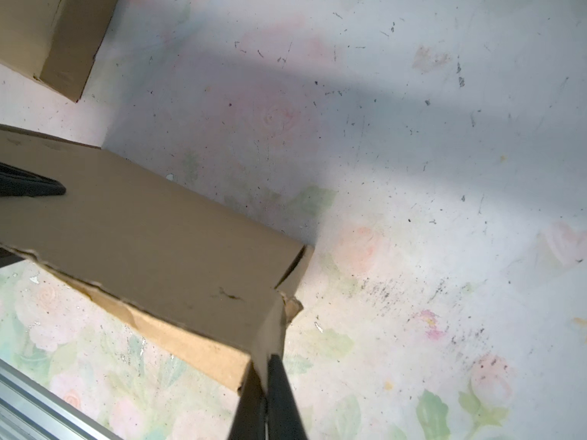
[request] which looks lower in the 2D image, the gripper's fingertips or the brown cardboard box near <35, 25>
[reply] The gripper's fingertips are lower in the 2D image.
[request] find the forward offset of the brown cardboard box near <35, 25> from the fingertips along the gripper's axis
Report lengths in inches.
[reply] Something like 11.3 in.
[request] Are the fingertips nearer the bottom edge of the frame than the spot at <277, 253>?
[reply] Yes.
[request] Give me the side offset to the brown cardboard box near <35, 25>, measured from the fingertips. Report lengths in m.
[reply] Should be 0.246 m left.
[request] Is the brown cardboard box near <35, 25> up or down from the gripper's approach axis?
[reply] It's up.
